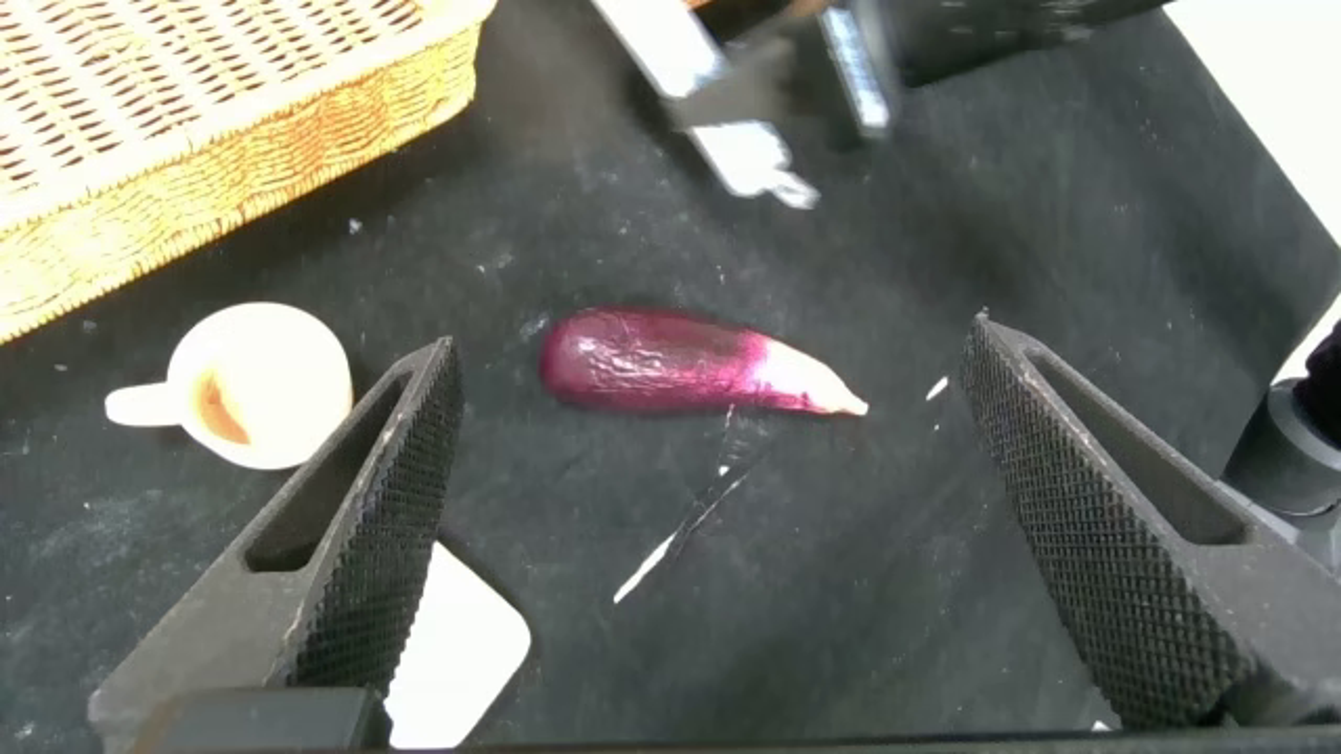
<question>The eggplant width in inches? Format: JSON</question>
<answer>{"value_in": 1.6}</answer>
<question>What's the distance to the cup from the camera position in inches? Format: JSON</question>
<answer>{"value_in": 9.9}</answer>
